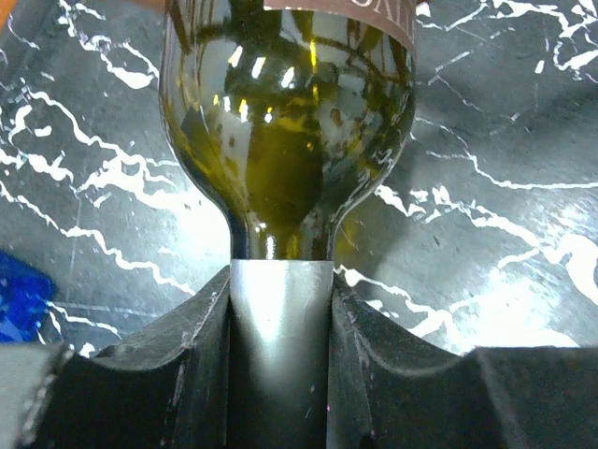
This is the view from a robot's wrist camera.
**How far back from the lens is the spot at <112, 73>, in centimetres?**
About 23.0 cm.

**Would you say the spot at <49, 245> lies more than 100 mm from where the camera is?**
yes

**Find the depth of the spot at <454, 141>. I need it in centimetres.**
Roughly 18.3 cm.

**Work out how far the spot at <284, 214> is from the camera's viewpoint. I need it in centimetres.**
Looks like 10.8 cm.

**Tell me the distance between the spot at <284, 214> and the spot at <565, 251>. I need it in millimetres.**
Somewhere around 127 mm.

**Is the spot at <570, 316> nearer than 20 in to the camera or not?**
yes

